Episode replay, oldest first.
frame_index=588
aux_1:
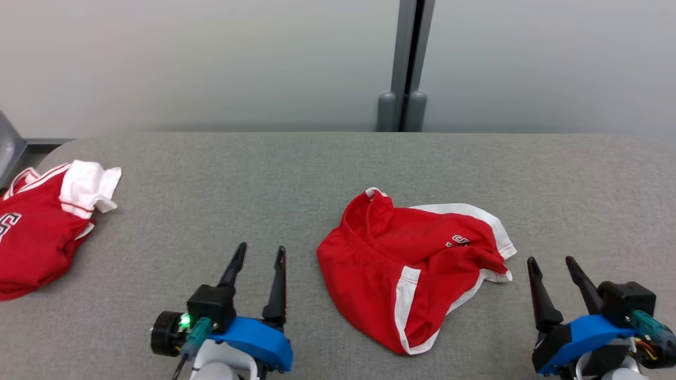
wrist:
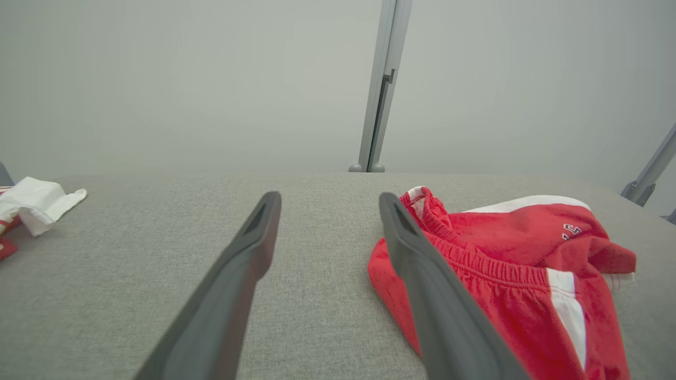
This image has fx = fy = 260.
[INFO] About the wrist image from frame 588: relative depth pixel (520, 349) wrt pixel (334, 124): -519 millimetres.
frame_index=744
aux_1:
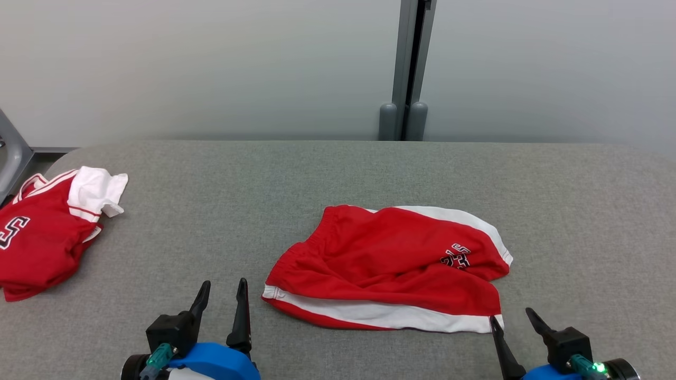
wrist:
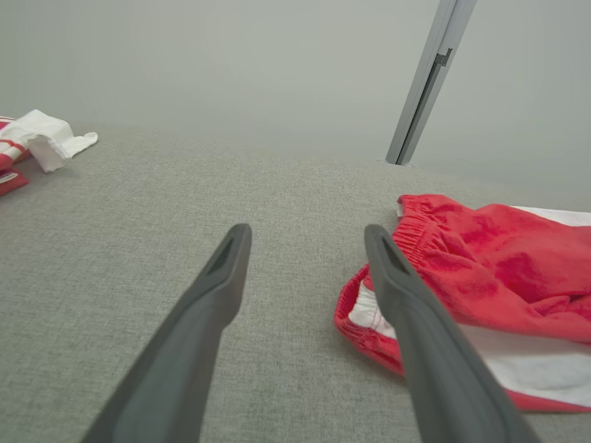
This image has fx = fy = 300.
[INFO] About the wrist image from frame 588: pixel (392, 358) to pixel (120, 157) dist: 803 millimetres.
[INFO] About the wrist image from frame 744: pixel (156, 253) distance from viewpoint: 228 millimetres.
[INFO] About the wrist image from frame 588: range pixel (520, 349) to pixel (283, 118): 624 millimetres.
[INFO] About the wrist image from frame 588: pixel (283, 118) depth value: 662 millimetres.
